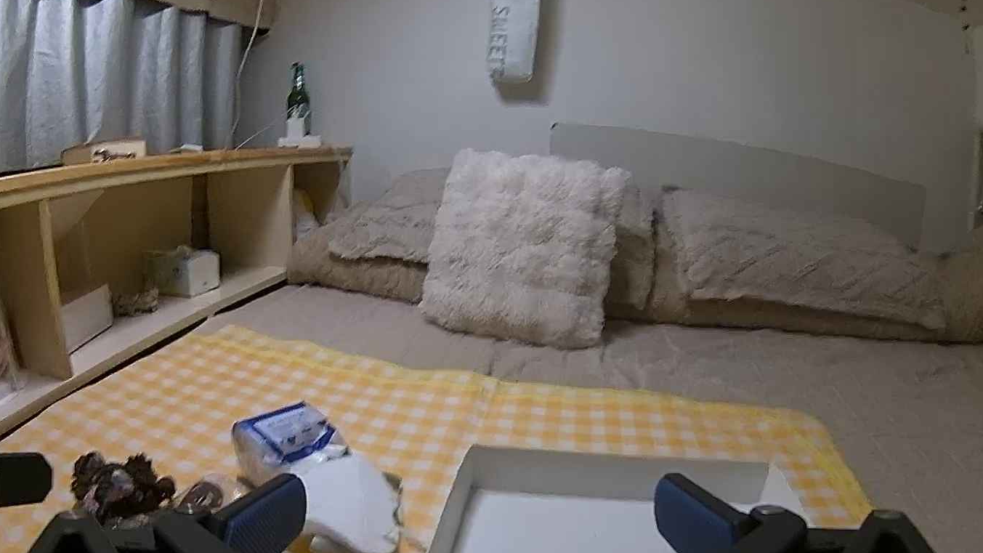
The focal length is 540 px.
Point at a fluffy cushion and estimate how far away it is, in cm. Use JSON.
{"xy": [523, 240], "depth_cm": 97.0}
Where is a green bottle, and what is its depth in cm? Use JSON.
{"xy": [297, 99], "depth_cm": 137.7}
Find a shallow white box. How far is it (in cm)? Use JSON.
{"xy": [539, 536], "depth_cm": 47.2}
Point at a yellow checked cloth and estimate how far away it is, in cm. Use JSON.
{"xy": [172, 408], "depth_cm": 61.0}
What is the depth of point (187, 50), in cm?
106.6
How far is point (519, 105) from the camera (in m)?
1.353
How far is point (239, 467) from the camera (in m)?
0.528
